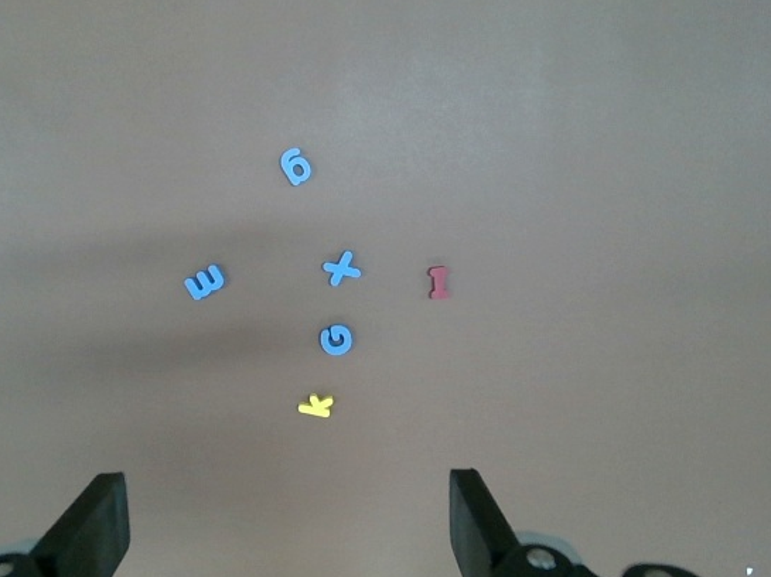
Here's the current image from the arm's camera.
the blue group located at [343, 269] sideways distance from gripper: Right: 3.2 cm
the blue group located at [343, 269] ahead of fingertips along the approach axis: 38.6 cm
wrist frame vert delta from the tool axis to the blue group located at [343, 269]: Up: 2.5 cm
